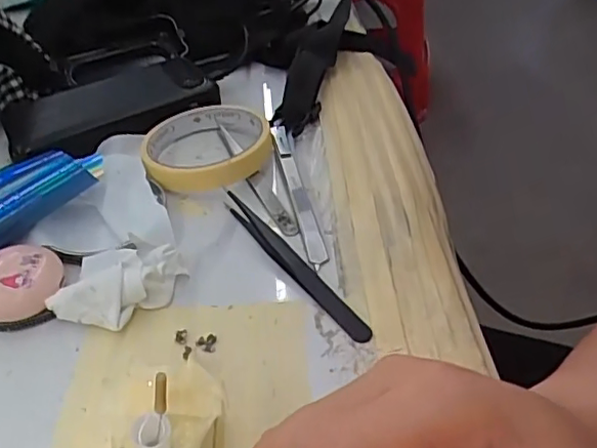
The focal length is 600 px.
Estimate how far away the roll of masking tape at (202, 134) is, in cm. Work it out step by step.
Edge pixels: (142, 163), (270, 130)
Physical span across the view ≈ 8.9 cm
Span in the image = √((270 − 142)² + (163 − 130)²) = 132 px
Depth = focal length × physical span / span in the image = 600 × 8.9 / 132 = 40.5 cm
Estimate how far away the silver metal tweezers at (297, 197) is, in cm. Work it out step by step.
Edge pixels: (279, 125), (320, 269)
Physical span across the view ≈ 9.4 cm
Span in the image = √((320 − 279)² + (269 − 125)²) = 150 px
Depth = focal length × physical span / span in the image = 600 × 9.4 / 150 = 37.6 cm
